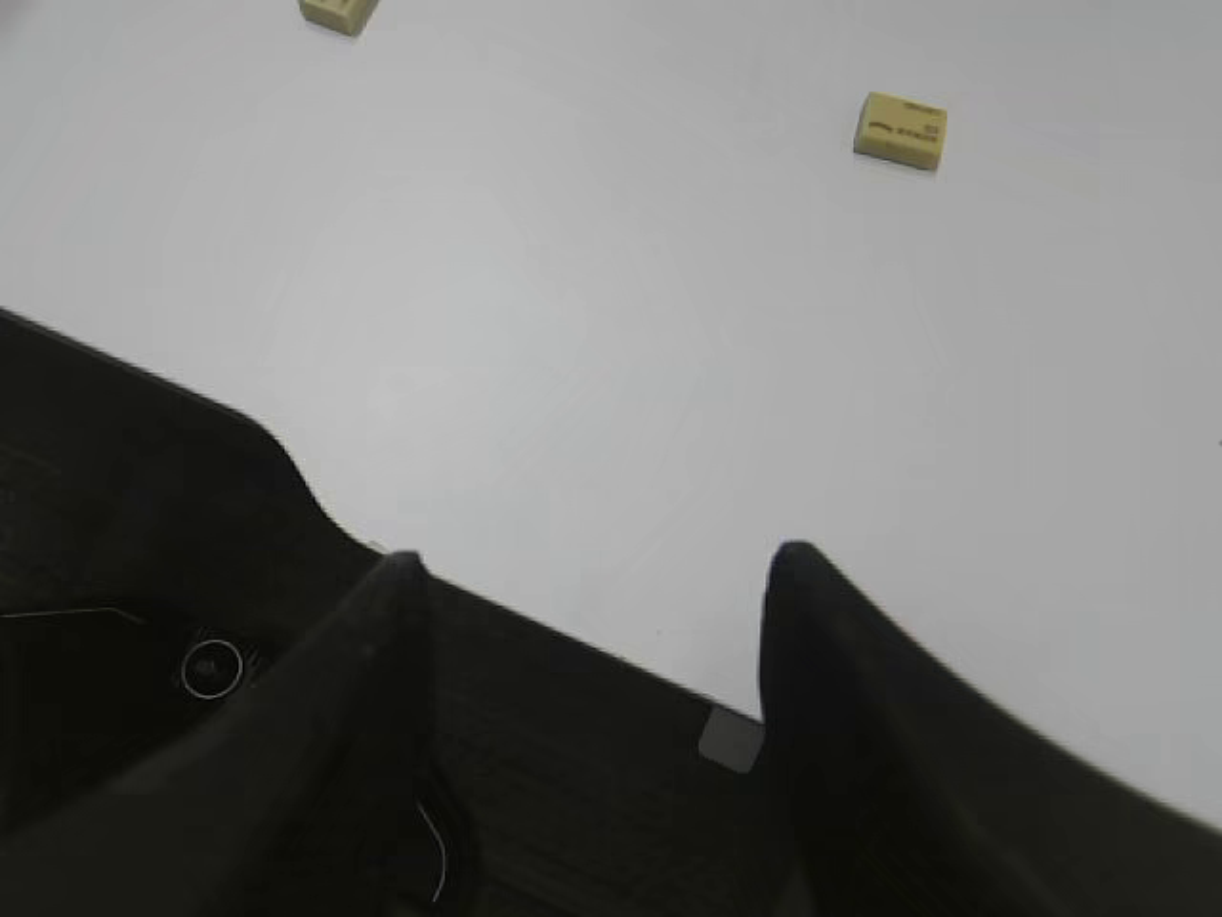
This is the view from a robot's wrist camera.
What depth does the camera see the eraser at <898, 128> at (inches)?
about 14.2 inches
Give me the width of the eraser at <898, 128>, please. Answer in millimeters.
about 23 millimeters
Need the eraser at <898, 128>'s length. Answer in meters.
about 0.033 meters
